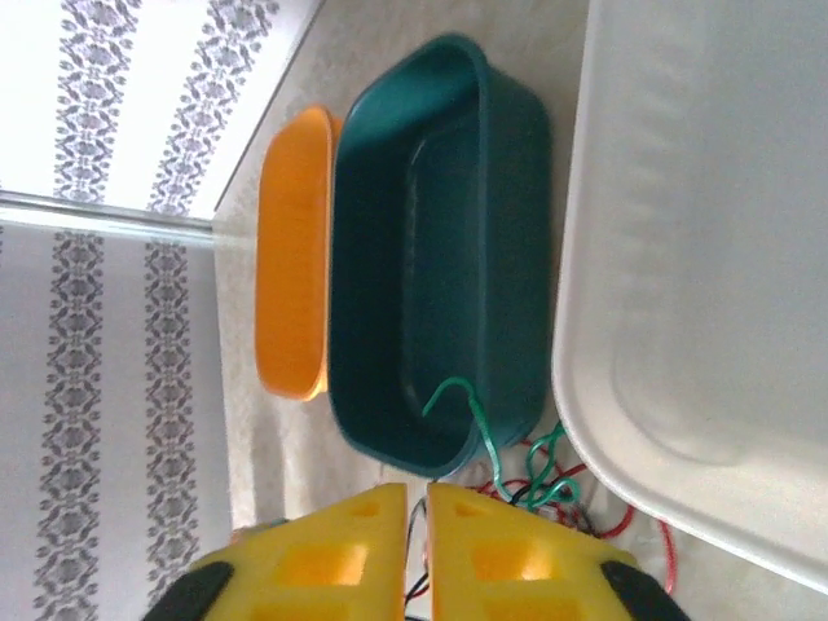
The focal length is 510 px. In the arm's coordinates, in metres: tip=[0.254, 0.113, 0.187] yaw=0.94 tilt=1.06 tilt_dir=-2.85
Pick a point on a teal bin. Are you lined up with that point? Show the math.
Teal bin: pixel (441, 252)
Spot straight below the gripper: (794, 432)
Offset right in the image ~ -0.208 m
Offset up in the image ~ 0.109 m
Image right, in the arm's axes = (cos(yaw), sin(yaw)) = (cos(0.94), sin(0.94)) = (0.590, 0.808)
Image up, in the arm's axes = (-sin(yaw), cos(yaw)) = (-0.808, 0.590)
Move = offset right * image right + offset up * image up = -0.208 * (0.590, 0.808) + 0.109 * (-0.808, 0.590) = (-0.211, -0.104) m
New position = tip + move = (0.254, 0.113) + (-0.211, -0.104) = (0.043, 0.009) m
Length of the move = sqrt((-0.211)**2 + (-0.104)**2) = 0.235 m
Lined up (within 0.02 m)? 0.235 >= 0.02, so no
